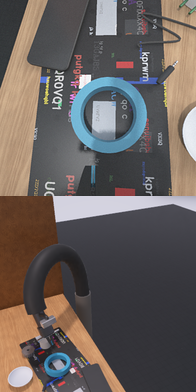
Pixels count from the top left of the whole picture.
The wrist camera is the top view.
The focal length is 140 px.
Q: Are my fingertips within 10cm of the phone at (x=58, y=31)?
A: No.
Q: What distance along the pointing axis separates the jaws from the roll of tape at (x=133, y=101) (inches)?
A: 2.5in.
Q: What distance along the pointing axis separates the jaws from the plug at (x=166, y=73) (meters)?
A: 0.090m.
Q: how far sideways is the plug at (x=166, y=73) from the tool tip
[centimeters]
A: 10.8cm right.
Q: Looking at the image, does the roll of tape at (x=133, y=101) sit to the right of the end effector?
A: Yes.
